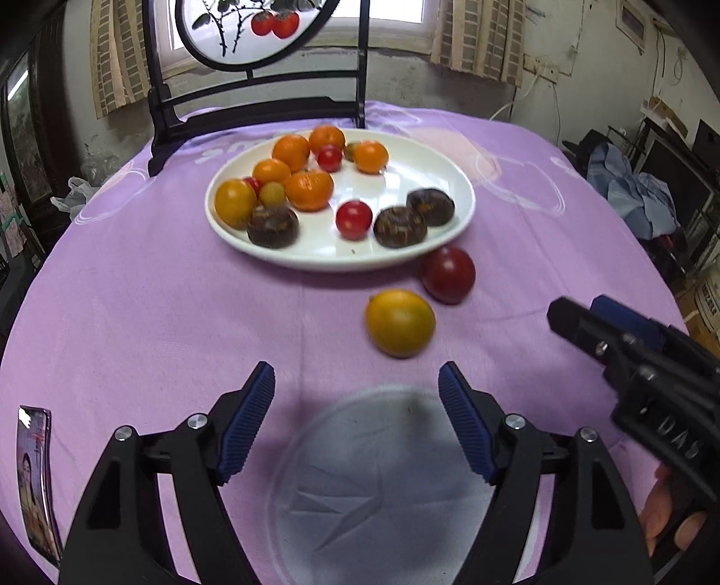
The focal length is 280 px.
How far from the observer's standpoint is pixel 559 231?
0.821 feet

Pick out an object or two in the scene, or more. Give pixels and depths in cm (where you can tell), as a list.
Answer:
- round painted screen [252,113]: 35.0 cm
- photo card [36,477]
- dark red plum [448,275]: 17.3 cm
- yellow-orange fruit [399,322]: 14.7 cm
- white plate [405,167]: 30.0 cm

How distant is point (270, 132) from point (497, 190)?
0.349 metres

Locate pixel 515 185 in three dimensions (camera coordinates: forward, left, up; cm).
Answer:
(29.7, -20.8, 14.5)

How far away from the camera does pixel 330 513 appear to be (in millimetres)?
110

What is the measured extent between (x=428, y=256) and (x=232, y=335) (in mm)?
141

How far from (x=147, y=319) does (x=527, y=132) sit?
72.9 cm

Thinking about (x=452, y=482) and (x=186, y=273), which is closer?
(x=452, y=482)

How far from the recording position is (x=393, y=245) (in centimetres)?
20.3

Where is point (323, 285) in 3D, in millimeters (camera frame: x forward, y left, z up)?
(198, 23, 8)

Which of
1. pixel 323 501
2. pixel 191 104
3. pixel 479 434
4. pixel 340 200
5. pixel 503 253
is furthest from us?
pixel 191 104

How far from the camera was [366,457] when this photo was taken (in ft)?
0.426

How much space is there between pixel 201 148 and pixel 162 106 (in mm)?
118

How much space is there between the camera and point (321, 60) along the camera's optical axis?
0.703m

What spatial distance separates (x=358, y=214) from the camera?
0.201 m

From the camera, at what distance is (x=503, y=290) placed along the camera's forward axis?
20.3cm

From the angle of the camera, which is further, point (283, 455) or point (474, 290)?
point (474, 290)

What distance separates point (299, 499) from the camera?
11.3cm
